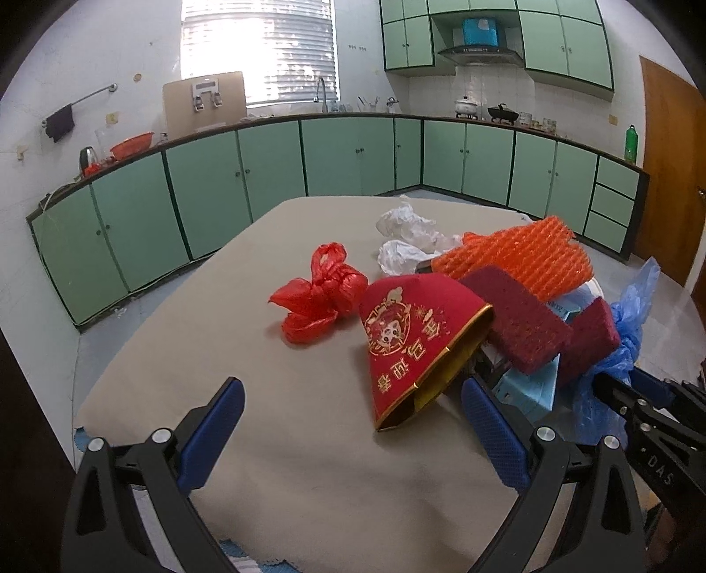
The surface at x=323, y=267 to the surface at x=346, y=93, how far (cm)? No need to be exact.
Straight line: 263 cm.
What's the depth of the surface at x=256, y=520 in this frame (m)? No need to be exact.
I'd say 0.11 m.
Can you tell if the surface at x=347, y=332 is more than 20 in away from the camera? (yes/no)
No
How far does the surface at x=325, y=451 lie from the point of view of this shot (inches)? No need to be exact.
6 in.
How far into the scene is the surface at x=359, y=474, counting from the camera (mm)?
The surface at x=359, y=474 sits about 132 mm away.
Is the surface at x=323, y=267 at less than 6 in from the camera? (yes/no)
No
